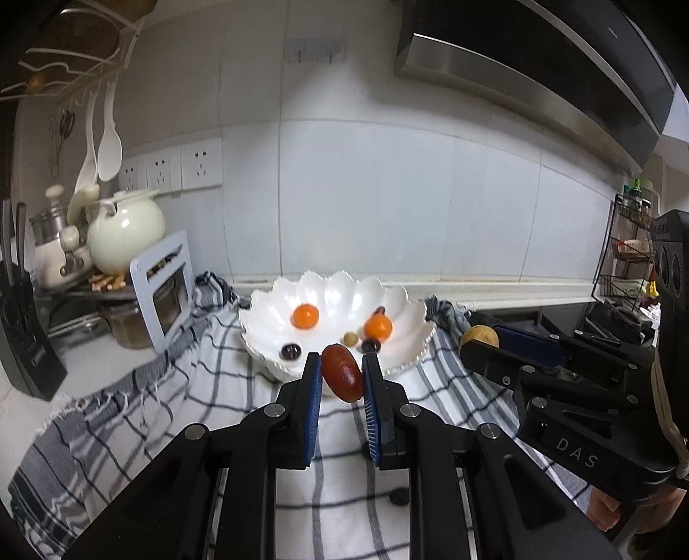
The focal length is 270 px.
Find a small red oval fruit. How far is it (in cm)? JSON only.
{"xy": [340, 370], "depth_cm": 11.7}
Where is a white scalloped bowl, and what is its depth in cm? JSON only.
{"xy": [345, 302], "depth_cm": 49.8}
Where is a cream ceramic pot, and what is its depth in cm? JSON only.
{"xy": [128, 222], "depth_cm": 30.0}
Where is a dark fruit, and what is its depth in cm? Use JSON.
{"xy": [290, 350], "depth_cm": 36.0}
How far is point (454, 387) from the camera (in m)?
0.32
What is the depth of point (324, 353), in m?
0.12
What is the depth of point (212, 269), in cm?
50.0
